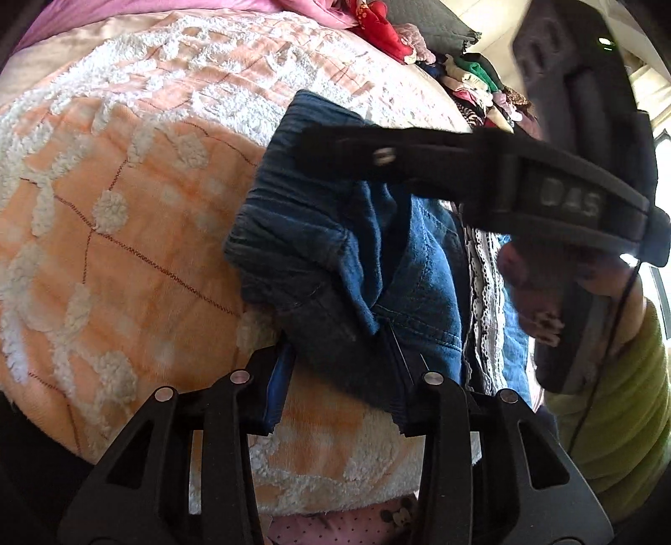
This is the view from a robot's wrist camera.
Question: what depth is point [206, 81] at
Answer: 13.9 cm

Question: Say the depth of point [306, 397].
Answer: 10.3 cm

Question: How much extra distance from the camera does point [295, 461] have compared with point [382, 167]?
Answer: 2.4 cm

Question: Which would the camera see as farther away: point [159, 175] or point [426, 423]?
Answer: Point [159, 175]

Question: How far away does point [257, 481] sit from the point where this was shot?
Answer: 8.1 cm

